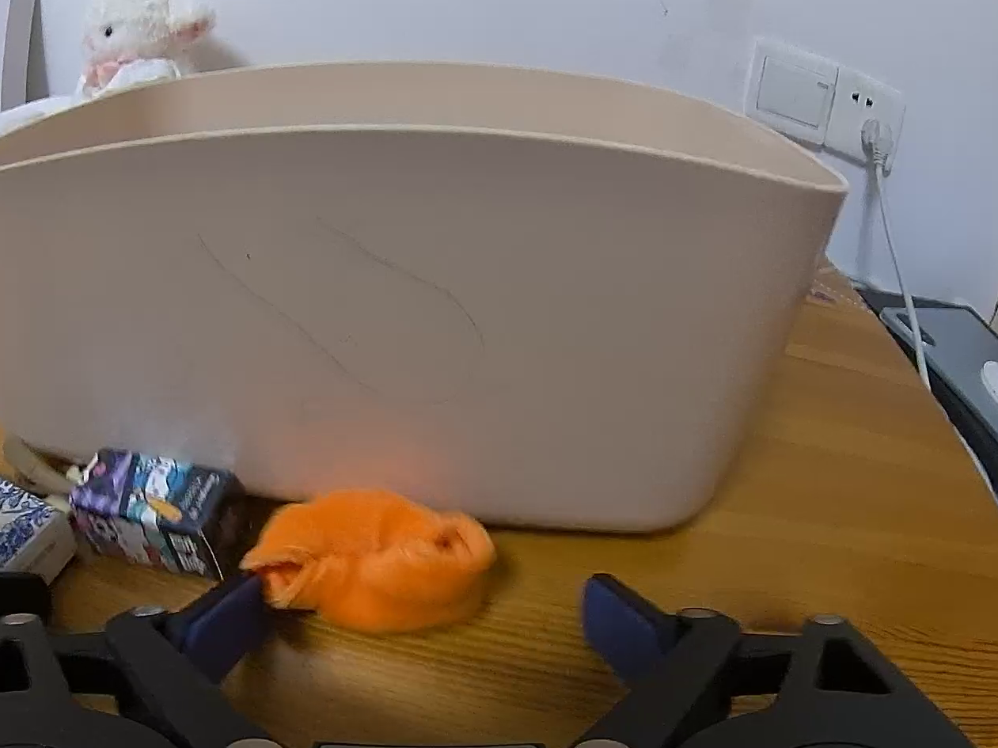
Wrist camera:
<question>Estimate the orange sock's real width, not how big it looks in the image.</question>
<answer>about 3.8 centimeters</answer>
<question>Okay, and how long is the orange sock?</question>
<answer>about 6.0 centimeters</answer>
